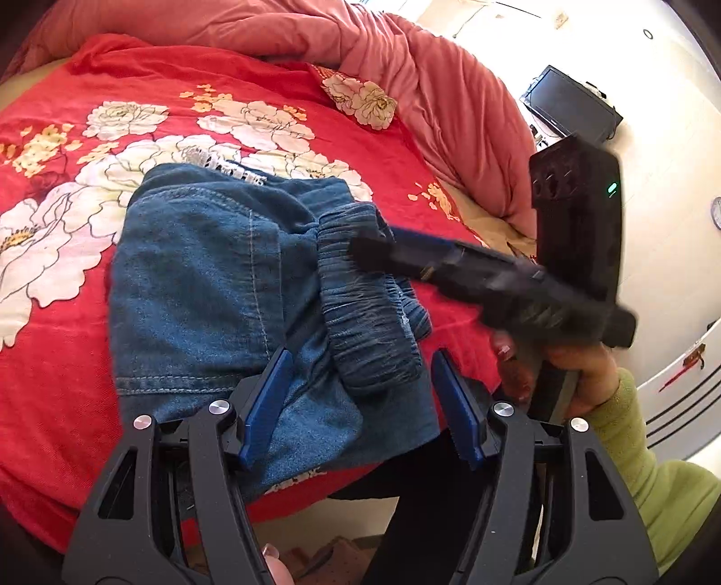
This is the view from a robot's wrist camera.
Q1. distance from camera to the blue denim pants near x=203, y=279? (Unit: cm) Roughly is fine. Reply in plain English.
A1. Its depth is about 10 centimetres.

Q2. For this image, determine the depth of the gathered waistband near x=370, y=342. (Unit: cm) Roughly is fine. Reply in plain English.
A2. Looks like 12 centimetres.

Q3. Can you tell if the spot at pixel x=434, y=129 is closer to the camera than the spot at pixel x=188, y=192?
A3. Nope.

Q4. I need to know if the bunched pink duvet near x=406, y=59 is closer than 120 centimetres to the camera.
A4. Yep.

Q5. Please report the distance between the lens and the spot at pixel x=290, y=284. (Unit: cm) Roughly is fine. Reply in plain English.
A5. Roughly 13 centimetres.

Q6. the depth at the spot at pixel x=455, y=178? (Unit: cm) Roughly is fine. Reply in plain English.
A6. It's roughly 62 centimetres from the lens.

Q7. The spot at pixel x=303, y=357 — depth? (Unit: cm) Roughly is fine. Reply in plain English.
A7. The spot at pixel x=303, y=357 sits about 12 centimetres away.

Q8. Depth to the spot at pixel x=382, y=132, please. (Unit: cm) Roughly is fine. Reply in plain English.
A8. It's 51 centimetres away.

